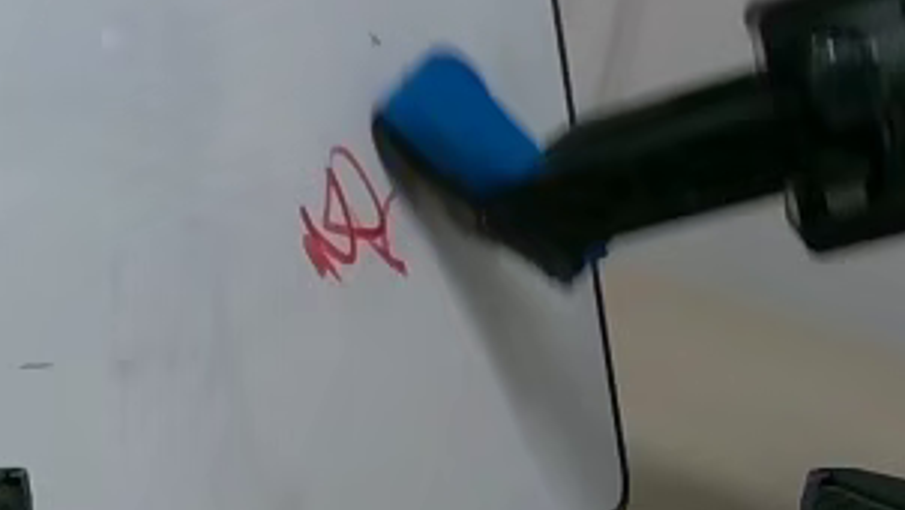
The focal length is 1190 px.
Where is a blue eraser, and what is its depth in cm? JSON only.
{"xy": [445, 115], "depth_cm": 28.3}
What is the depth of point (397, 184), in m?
0.287
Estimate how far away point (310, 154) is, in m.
0.260
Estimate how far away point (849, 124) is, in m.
0.251
